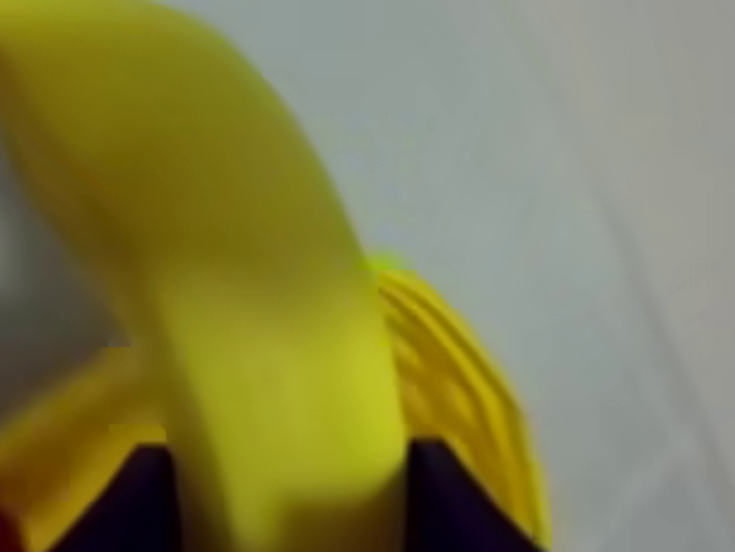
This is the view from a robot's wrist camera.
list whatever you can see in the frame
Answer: A banana, a yellow ridged container behind it, two dark gripper fingers, a bit of something red in the bottom left corner and a pale grey surface.
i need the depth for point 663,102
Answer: 42.8 centimetres
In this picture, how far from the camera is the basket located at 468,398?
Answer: 30.6 centimetres
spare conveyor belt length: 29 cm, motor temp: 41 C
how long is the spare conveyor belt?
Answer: 29 cm
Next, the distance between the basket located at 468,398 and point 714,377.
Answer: 25.0 centimetres
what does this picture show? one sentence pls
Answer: A close, blurry view of a banana between two dark gripper fingers, above a yellow ridged container on a pale grey surface.
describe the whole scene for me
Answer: A blurry yellow banana fills the left and middle of the view, with its lower end between two dark gripper fingers. Behind it is a yellow container with ridged sides, and a bit of something red shows in the bottom left corner. The background is a plain pale grey surface with faint lines on the right.
